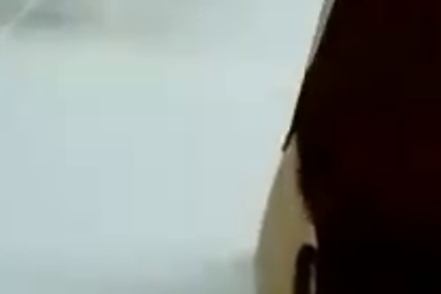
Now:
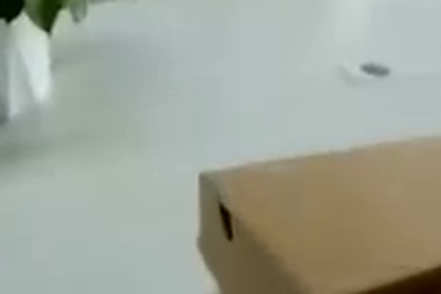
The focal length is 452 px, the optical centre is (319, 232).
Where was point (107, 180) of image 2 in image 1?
[159, 81]
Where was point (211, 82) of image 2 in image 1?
[298, 13]
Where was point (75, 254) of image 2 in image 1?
[100, 154]
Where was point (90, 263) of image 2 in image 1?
[114, 169]
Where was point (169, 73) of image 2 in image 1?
out of view
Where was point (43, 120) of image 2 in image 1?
out of view
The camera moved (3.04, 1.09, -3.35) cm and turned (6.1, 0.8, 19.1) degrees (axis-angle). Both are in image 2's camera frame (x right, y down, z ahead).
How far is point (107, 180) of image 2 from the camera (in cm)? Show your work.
In image 1: (159, 81)
Lens distortion: too large to triangulate
Depth by eye ≈ 35.9 cm
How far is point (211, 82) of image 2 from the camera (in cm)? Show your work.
In image 1: (298, 13)
Lens distortion: too large to triangulate
Depth by eye ≈ 51.1 cm
